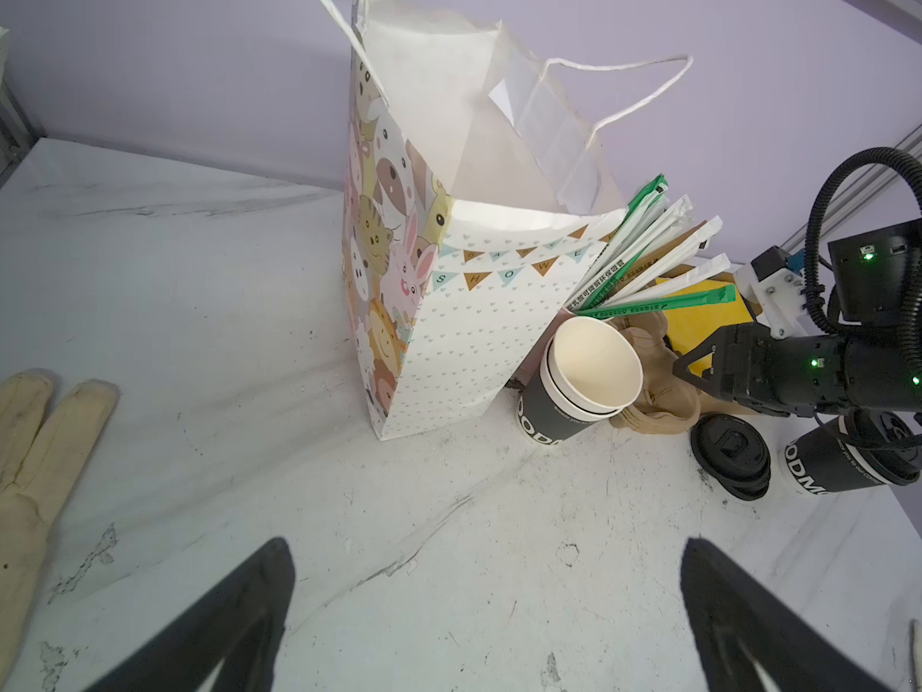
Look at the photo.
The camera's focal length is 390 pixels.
Q: Is the closest approach of the TCP's axis to the paper gift bag at (485, 210) within 3 cm? Write 1 for yes and 0 for no.
A: 0
Q: Quick check: fingertips to the paper gift bag at (485, 210), along the approach axis, how far?
A: 12.4 cm.
